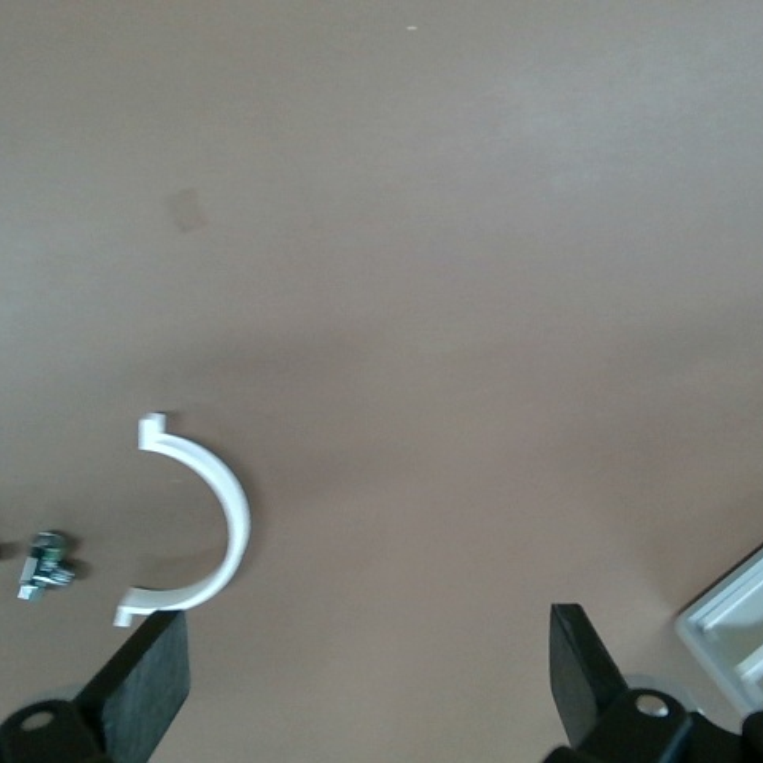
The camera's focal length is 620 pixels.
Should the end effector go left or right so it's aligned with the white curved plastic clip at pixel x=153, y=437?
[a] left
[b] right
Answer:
a
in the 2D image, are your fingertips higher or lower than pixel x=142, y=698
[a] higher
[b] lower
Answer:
a
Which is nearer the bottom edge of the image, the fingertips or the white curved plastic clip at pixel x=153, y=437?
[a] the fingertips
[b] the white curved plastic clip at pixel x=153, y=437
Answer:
a
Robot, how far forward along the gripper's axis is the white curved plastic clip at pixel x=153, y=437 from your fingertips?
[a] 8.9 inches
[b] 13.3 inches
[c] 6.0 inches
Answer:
b
